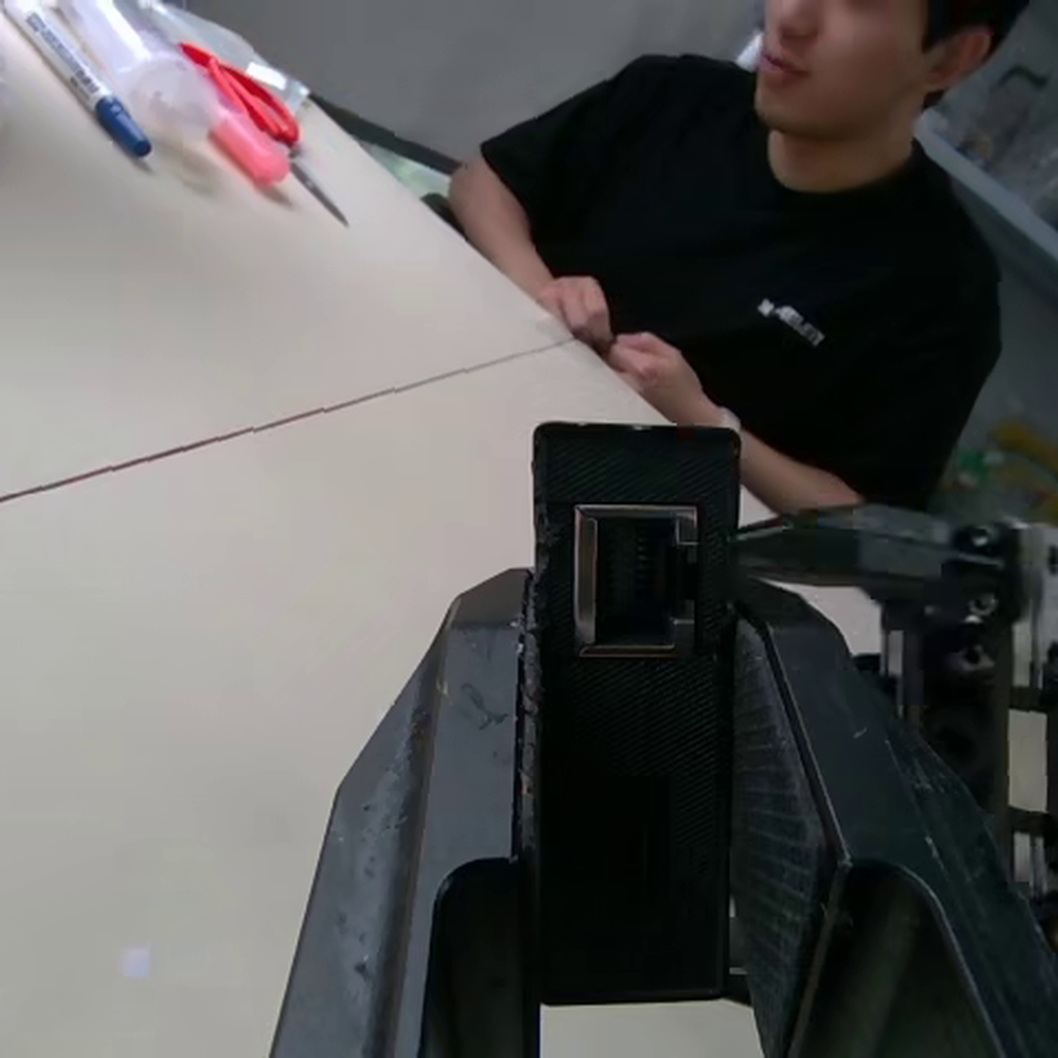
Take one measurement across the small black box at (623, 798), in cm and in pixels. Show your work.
True size ≈ 5.9 cm
Opposite edges: (620, 1000), (631, 425)
Apparent size = √((631 − 620)² + (1000 − 425)²) = 575 px
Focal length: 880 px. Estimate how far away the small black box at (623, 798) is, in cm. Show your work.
Depth = focal length × true size / apparent size = 880 × 5.9 / 575 = 9.0 cm
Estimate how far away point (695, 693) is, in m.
0.086
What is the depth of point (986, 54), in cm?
75.4
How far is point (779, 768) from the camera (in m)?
0.070
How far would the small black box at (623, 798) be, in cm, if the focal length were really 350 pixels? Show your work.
Depth = focal length × true size / apparent size = 350 × 5.9 / 575 = 3.6 cm
